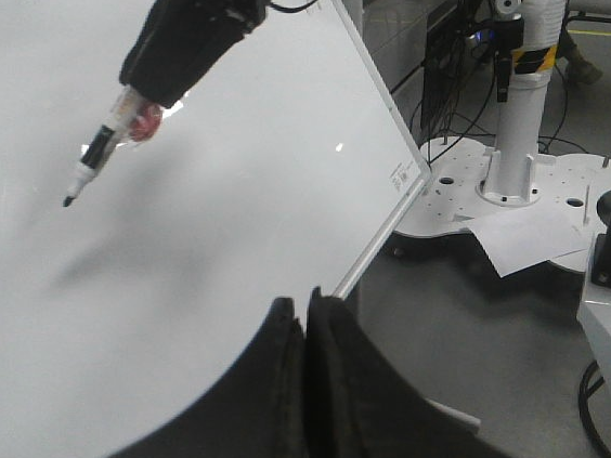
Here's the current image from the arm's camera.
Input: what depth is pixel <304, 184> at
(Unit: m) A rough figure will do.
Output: 0.60 metres
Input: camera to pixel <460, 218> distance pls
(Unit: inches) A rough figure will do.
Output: 81 inches
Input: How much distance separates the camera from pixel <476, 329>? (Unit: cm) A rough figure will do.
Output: 167 centimetres
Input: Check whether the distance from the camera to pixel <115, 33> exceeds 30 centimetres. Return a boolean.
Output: true
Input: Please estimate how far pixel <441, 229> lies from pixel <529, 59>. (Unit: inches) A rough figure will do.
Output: 28 inches
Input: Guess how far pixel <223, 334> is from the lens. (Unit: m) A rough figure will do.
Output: 0.48 metres
